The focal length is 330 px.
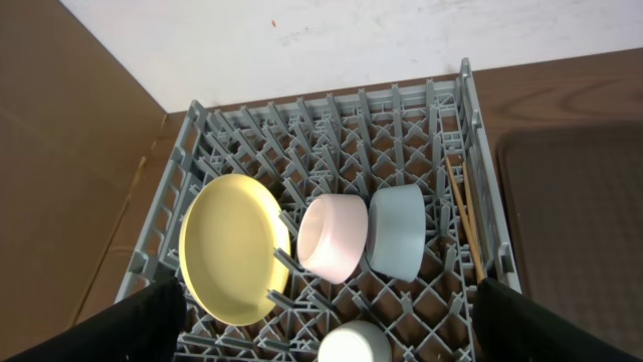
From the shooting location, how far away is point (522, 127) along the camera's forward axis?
0.516m

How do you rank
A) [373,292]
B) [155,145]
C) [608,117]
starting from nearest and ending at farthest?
1. [373,292]
2. [608,117]
3. [155,145]

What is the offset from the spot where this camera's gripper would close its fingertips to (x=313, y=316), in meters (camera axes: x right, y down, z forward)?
(-0.012, 0.148, 0.345)

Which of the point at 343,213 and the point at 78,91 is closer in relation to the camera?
the point at 343,213

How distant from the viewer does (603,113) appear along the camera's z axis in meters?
0.493

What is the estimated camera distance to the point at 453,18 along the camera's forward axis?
20.59 inches

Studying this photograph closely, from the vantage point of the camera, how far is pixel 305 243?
41.9cm

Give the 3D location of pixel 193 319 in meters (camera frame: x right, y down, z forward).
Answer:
(-0.192, 0.203, 0.478)

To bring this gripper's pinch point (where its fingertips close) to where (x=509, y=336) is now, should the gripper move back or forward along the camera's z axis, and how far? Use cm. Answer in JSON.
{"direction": "back", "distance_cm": 1.8}

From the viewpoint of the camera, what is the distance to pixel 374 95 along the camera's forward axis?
1.949ft

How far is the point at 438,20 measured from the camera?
1.734 ft

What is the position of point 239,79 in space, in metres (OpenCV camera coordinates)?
(-0.174, -0.209, 0.674)

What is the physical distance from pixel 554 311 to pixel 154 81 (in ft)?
2.650

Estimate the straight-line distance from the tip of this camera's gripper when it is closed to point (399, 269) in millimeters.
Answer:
288

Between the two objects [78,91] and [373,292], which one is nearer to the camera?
[373,292]

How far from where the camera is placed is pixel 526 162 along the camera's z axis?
48.1 centimetres

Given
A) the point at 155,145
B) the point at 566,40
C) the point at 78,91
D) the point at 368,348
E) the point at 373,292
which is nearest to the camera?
the point at 368,348

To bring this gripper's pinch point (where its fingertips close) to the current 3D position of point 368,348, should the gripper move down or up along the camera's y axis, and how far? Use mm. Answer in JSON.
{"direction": "down", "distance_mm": 131}

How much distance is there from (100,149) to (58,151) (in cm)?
7.8

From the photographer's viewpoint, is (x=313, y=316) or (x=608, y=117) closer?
(x=313, y=316)

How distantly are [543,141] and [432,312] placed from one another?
310 millimetres

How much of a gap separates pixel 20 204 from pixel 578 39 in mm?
920

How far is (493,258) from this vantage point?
14.80 inches

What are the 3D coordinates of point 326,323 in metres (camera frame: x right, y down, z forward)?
(0.003, 0.187, 0.430)

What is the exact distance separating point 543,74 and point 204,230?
59.9cm

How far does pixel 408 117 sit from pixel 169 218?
43.8 cm

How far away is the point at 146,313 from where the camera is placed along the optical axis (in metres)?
0.077
